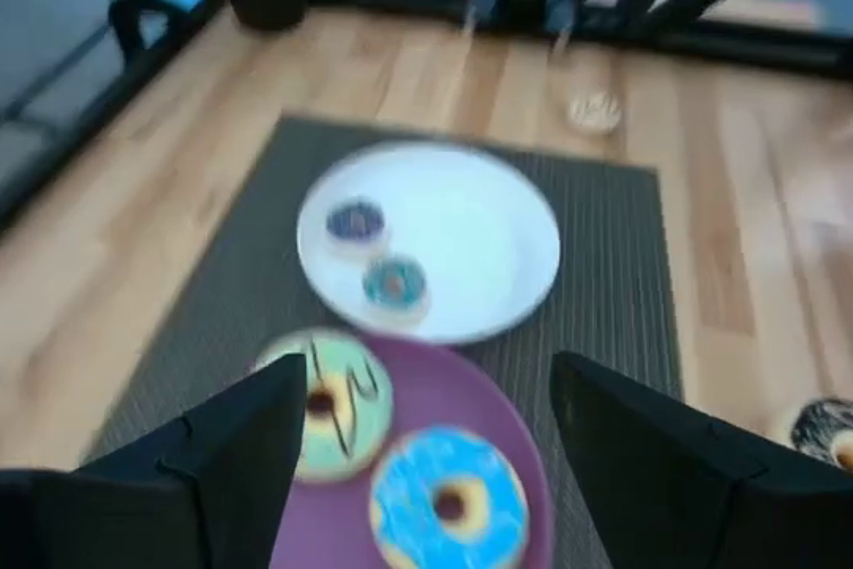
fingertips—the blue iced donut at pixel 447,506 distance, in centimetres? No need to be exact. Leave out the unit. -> 19
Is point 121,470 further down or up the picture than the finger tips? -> down
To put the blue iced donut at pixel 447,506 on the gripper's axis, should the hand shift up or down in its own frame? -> down
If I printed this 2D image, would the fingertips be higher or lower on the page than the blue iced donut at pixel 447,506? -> higher
